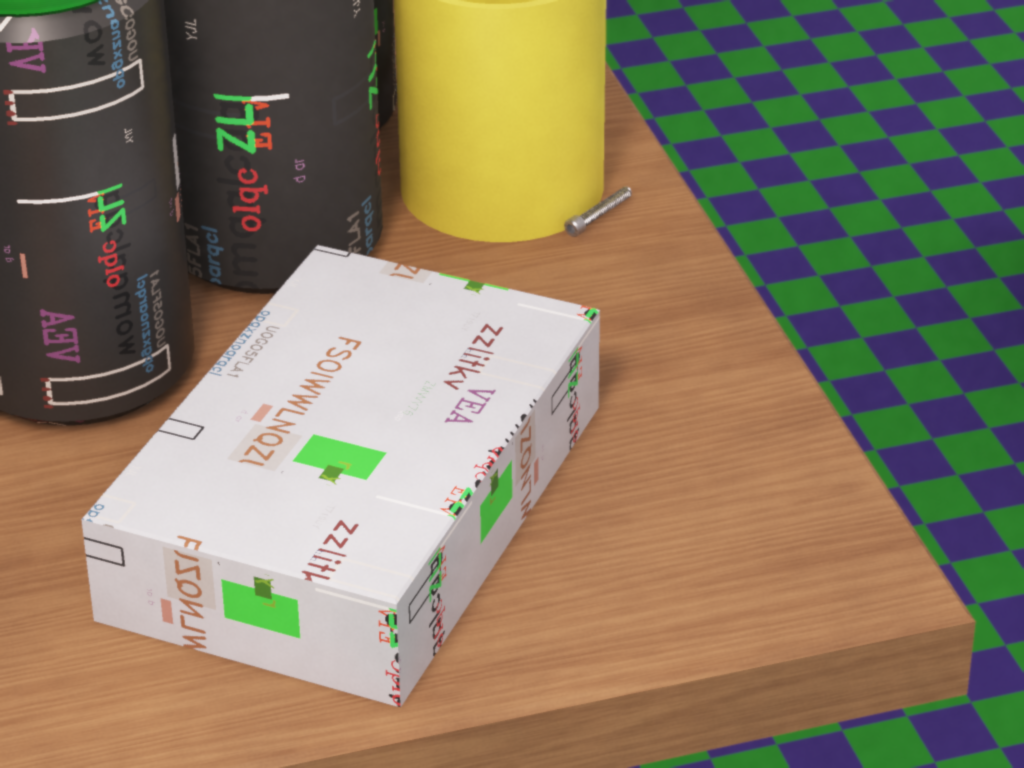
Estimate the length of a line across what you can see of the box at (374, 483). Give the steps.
True span ≈ 9.6 cm
Edges: (207, 373), (495, 563)
Apparent span = √((495 − 207)² + (563 − 373)²) = 345 px
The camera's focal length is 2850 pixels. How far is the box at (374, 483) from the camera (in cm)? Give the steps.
Distance = focal length × true span / apparent span = 2850 × 9.6 / 345 = 79.3 cm
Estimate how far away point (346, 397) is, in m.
0.778
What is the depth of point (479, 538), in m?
0.758
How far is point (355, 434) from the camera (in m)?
0.765
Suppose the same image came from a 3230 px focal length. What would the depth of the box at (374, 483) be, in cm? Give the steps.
Distance = focal length × true span / apparent span = 3230 × 9.6 / 345 = 89.9 cm
